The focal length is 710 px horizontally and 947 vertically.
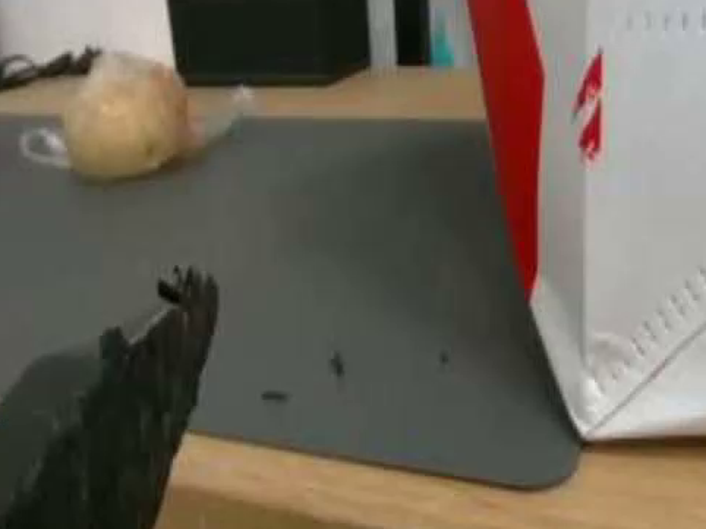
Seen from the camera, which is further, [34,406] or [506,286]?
[506,286]

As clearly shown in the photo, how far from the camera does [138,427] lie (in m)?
0.103

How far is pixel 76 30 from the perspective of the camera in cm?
114.1

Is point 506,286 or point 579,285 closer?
point 579,285

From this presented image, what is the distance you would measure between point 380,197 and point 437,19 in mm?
670

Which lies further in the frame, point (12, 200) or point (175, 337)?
point (12, 200)

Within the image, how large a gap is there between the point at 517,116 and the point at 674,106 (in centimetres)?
5.6

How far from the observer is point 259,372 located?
27.4cm

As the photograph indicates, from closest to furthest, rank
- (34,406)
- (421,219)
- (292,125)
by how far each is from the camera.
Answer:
(34,406) < (421,219) < (292,125)

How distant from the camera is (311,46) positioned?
31.81 inches

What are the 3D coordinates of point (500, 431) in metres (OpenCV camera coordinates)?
(0.045, 0.039, 0.217)

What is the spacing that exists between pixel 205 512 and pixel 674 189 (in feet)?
0.501

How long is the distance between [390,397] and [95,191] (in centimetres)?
35.1

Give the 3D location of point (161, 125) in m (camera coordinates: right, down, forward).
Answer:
(-0.133, -0.073, 0.538)

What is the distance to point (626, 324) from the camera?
0.194m

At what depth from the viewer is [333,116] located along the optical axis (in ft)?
2.133

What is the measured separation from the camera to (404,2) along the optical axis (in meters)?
1.017

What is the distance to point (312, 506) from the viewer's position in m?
0.204

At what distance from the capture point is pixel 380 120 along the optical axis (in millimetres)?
614

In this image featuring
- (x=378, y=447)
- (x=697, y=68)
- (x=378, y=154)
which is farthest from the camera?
(x=378, y=154)

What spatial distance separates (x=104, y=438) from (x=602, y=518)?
0.434 feet

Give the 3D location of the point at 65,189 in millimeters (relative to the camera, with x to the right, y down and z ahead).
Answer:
(-198, -38, 537)
